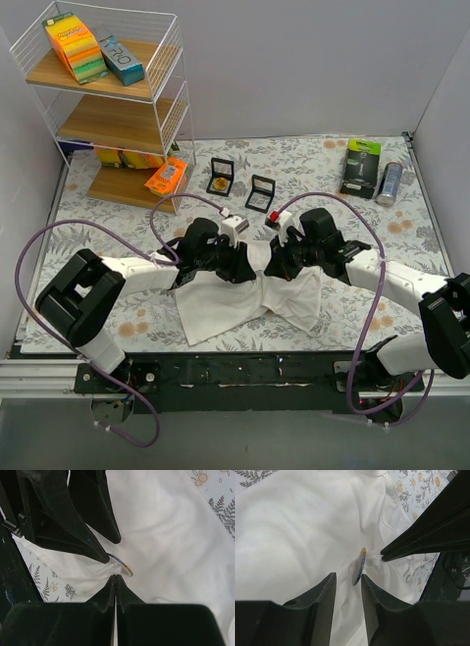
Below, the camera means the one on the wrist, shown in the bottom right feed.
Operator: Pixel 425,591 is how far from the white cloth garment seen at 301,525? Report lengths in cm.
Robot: Approximately 26.9 cm.
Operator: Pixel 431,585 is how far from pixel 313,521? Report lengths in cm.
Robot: Approximately 27.7 cm.
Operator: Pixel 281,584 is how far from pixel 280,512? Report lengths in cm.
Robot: Approximately 8.0 cm.
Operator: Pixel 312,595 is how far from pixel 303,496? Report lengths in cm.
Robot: Approximately 13.3 cm.
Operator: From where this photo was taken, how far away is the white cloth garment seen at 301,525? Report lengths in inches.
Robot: It's roughly 6.6 in from the lens.
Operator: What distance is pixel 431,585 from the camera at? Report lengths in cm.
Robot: About 30.7 cm.
